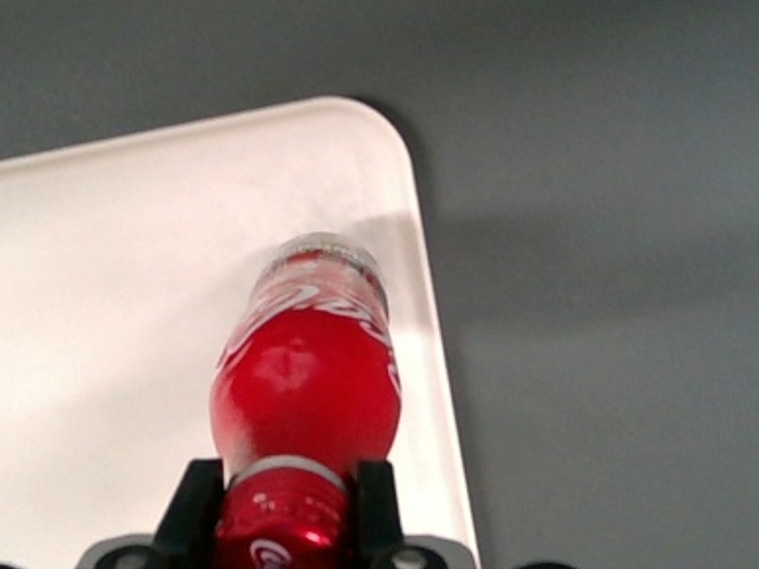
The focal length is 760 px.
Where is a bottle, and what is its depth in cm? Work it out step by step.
Pixel: (306, 385)
Edges: (213, 440), (390, 444)
Span in the image = sqrt((390 - 213)^2 + (444 - 440)^2) = 177 px
Physical span ≈ 4.0 cm
Depth = focal length * physical span / span in the image = 760 * 4.0 / 177 = 17.2 cm
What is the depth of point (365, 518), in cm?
12.6
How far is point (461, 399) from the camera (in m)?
0.35
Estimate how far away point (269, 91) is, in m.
0.33
